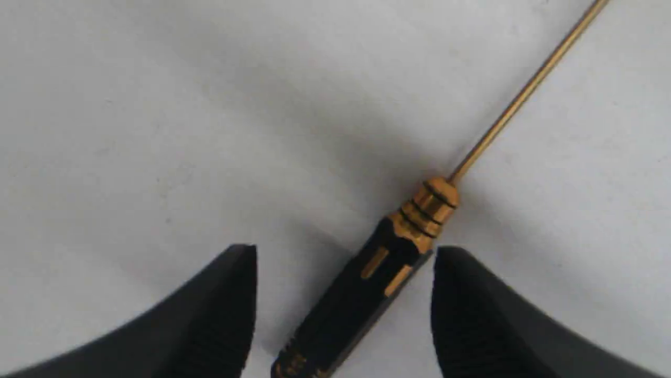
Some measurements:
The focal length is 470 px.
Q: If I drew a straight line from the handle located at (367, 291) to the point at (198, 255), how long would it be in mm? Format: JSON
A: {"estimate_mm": 62}
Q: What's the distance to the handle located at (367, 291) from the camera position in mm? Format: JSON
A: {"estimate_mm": 143}
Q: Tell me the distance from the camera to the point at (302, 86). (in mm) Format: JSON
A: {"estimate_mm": 147}
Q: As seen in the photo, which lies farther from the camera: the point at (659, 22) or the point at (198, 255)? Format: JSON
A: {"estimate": "point at (198, 255)"}
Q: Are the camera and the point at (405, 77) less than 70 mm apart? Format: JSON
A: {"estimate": false}
